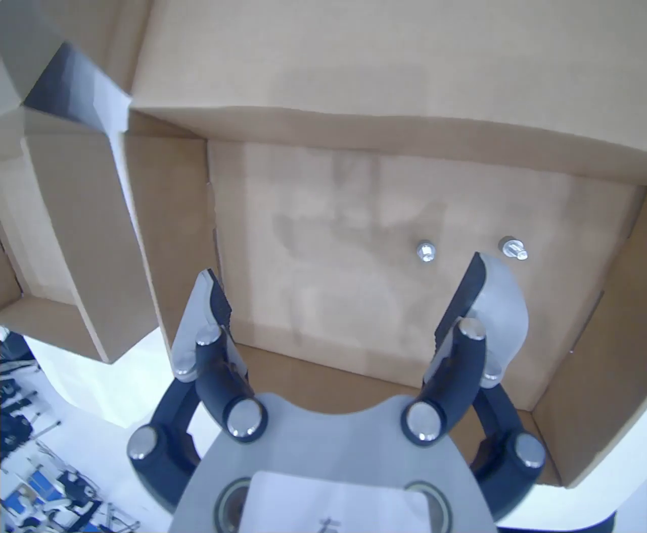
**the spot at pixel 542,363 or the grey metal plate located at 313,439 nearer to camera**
It's the grey metal plate located at 313,439.

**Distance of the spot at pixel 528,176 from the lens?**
Depth: 6.0 inches.

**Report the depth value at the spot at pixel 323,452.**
Maybe 2.1 inches.

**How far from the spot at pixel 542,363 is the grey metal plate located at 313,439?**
Roughly 8.9 inches in a straight line.

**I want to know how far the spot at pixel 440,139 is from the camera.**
Depth: 4.8 inches.

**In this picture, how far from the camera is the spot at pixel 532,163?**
Somewhere near 5.5 inches.

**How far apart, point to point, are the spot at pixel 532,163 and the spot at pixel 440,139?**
2.5 inches

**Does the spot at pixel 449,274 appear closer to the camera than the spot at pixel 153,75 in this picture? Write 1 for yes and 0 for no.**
0

